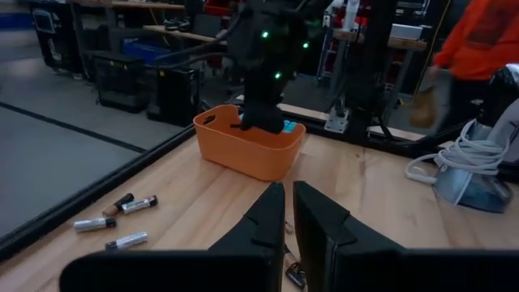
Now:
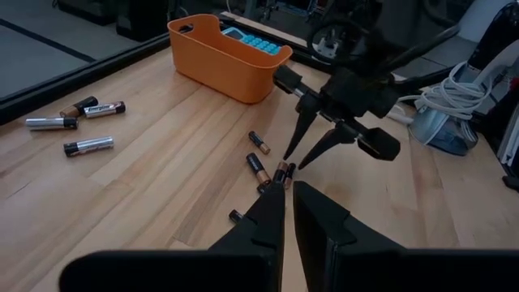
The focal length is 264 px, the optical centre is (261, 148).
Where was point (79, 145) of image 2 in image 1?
[118, 243]
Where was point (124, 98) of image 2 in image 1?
[157, 190]
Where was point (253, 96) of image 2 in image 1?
[273, 175]
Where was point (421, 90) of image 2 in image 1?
[438, 147]
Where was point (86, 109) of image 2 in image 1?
[124, 205]
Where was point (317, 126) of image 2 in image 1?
[340, 195]
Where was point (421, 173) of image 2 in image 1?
[456, 238]
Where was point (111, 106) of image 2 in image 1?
[145, 201]
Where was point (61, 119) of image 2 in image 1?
[103, 219]
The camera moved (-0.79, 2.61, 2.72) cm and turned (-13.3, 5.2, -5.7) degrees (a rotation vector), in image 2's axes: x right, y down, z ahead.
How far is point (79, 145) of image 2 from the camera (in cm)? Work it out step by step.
Same point in image 1: (118, 243)
Lens distortion: small
Corrected for the turn = (118, 243) rotated by (13.3, -5.2, 5.7) degrees = (87, 166)
Parallax in y = 166 - 145 = 21 px
Pixels from centre = 166 - 148 = 18 px
Depth = (focal length * move down - pixels from centre * move ahead) / parallax = (264 * 2.61 - 18 * 2.72) / 21 = (689.04 - 48.96) / 21 = 640.08 / 21 = 30.5 cm
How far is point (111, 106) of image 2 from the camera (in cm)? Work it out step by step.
Same point in image 1: (145, 201)
Lens distortion: small
Corrected for the turn = (145, 201) rotated by (13.3, -5.2, 5.7) degrees = (115, 127)
Parallax in y = 127 - 106 = 21 px
Pixels from centre = 127 - 148 = -21 px
Depth = (focal length * move down - pixels from centre * move ahead) / parallax = (264 * 2.61 - (-21) * 2.72) / 21 = (689.04 - (-57.12)) / 21 = 746.16 / 21 = 35.5 cm
